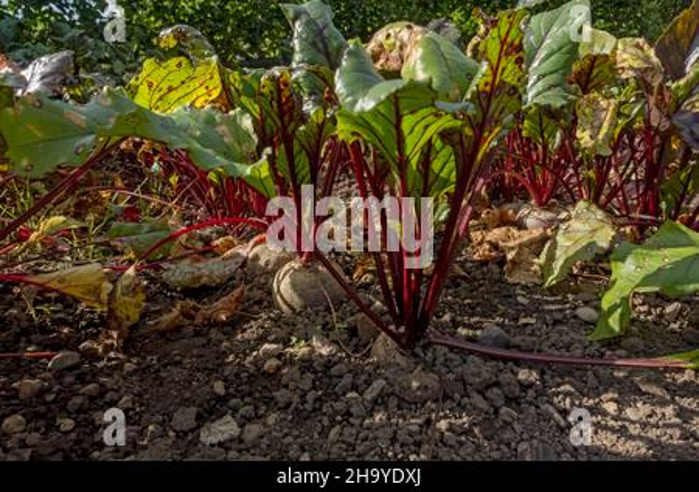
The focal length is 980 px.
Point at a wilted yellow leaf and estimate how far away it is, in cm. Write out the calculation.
Pixel: (78, 284)
Edge pixels: (25, 277), (111, 289)
Span in the image = √((111 - 25)² + (289 - 277)²) = 87 px
Physical span ≈ 9.1 cm
Depth = focal length × physical span / span in the image = 980 × 9.1 / 87 = 102.5 cm
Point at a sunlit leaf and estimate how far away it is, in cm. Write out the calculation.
Pixel: (179, 86)
Edge pixels: (126, 87), (222, 84)
Span in the image = √((222 - 126)² + (87 - 84)²) = 96 px
Physical span ≈ 11.2 cm
Depth = focal length × physical span / span in the image = 980 × 11.2 / 96 = 114.3 cm
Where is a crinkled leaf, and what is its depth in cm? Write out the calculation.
Pixel: (393, 120)
Edge pixels: (344, 59), (448, 185)
Span in the image = √((448 - 344)² + (185 - 59)²) = 163 px
Physical span ≈ 14.9 cm
Depth = focal length × physical span / span in the image = 980 × 14.9 / 163 = 89.6 cm
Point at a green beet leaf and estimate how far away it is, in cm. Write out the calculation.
Pixel: (577, 242)
Edge pixels: (542, 277), (603, 213)
Span in the image = √((603 - 542)² + (277 - 213)²) = 88 px
Physical span ≈ 10.0 cm
Depth = focal length × physical span / span in the image = 980 × 10.0 / 88 = 111.4 cm
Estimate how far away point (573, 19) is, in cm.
103.8
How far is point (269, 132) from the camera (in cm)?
106.5
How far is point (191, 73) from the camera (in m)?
1.12
